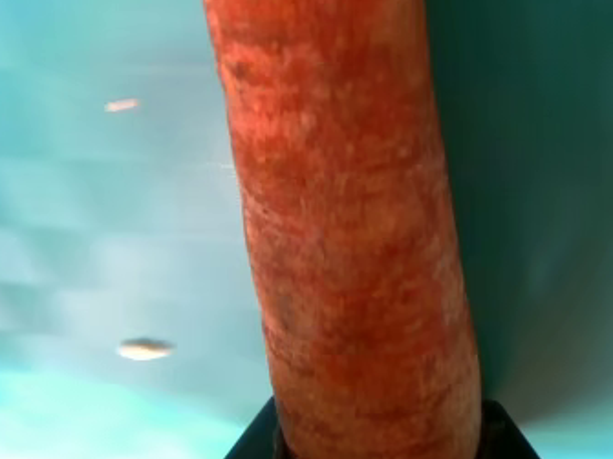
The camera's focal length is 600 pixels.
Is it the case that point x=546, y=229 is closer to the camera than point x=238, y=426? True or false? true
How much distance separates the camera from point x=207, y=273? 90mm
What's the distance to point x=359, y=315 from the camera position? 65mm
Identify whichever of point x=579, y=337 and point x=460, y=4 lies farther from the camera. point x=579, y=337
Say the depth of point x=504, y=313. 81mm
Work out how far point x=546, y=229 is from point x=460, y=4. 30mm
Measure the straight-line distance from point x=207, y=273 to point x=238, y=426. 39mm
